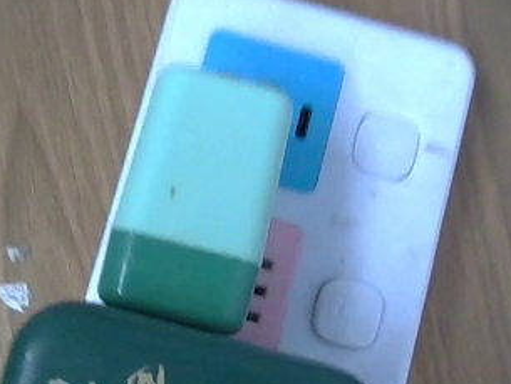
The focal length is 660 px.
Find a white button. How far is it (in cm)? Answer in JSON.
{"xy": [350, 306], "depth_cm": 15.4}
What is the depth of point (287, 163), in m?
0.156
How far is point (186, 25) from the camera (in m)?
0.159
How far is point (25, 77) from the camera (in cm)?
18.6
